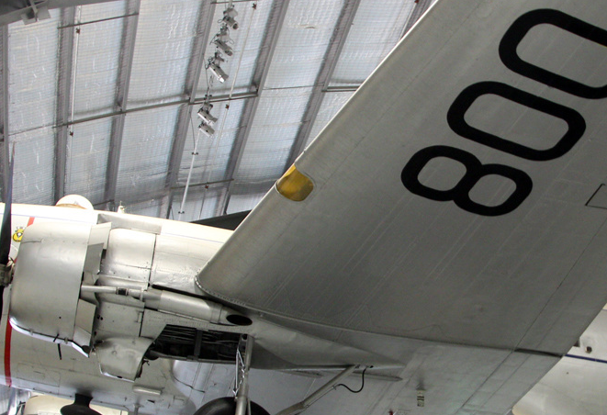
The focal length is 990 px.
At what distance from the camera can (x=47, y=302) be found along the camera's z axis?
8.52m

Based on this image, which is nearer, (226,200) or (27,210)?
(27,210)

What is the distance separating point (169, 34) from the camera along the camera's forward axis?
16.6 metres

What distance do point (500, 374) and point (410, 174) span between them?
2812mm

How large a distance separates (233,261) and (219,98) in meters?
10.6

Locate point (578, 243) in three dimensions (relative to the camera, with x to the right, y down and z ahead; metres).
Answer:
(2.13, 0.28, 7.54)

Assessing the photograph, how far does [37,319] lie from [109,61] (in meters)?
8.86

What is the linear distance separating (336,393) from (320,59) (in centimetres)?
990

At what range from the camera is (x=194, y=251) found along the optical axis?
9.15m

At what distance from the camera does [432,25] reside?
6.30 m

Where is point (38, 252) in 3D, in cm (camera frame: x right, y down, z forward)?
(-227, 40, 873)

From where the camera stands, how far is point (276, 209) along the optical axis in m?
7.54

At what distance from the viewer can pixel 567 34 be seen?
20.3ft

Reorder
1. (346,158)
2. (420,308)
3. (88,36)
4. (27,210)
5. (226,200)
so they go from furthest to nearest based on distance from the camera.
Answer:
(226,200) > (88,36) > (27,210) > (420,308) > (346,158)

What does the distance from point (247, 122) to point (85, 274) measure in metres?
10.8

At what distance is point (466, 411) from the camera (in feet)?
31.4

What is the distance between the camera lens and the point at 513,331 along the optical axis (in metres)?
8.43

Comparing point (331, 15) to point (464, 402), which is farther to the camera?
point (331, 15)

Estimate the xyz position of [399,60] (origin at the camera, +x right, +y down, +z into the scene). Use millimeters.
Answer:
(639, -962, 6527)

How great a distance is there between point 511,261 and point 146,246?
132 inches

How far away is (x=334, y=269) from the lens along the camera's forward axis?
25.5ft

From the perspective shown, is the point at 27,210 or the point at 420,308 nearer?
the point at 420,308

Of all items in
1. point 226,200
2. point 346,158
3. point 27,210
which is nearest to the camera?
point 346,158
